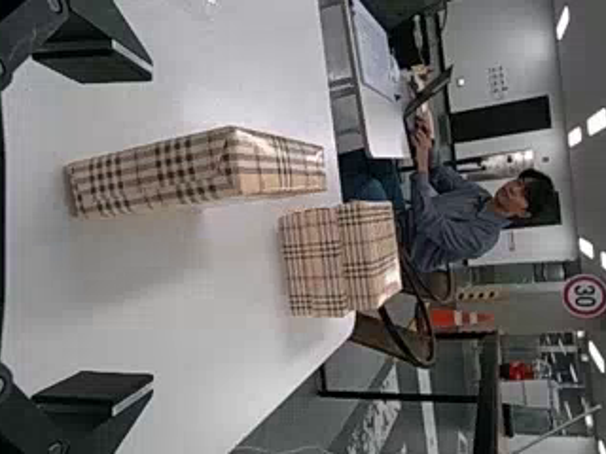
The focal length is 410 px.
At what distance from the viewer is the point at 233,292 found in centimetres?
34.4

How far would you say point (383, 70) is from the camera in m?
1.31

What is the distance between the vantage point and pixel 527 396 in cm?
134.5

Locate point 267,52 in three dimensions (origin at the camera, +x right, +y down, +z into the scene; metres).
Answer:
(-0.036, -0.185, 0.439)

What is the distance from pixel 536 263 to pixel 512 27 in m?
4.31

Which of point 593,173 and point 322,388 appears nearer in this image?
point 322,388

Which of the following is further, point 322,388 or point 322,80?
point 322,388

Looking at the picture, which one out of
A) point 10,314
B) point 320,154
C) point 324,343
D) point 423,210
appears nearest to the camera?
point 10,314

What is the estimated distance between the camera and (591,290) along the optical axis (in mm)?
3911

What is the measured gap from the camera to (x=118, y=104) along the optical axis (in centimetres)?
26.3

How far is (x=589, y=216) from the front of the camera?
20.513ft

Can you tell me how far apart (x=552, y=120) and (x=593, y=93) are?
56.42 inches

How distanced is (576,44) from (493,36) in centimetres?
155.6

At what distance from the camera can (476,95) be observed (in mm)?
7296

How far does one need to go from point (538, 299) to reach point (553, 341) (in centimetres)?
170.0

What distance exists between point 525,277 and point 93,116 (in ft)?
27.23

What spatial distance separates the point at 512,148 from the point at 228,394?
7.98 meters

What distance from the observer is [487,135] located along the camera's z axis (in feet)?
23.90

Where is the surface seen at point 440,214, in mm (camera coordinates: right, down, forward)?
(588, -53, 1708)

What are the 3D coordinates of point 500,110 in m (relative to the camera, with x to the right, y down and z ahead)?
(3.617, -2.137, 7.141)

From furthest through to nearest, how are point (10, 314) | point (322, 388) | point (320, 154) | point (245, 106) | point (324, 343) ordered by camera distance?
point (322, 388)
point (324, 343)
point (245, 106)
point (320, 154)
point (10, 314)

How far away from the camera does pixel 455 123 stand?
753.5cm

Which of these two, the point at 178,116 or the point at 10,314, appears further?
the point at 178,116
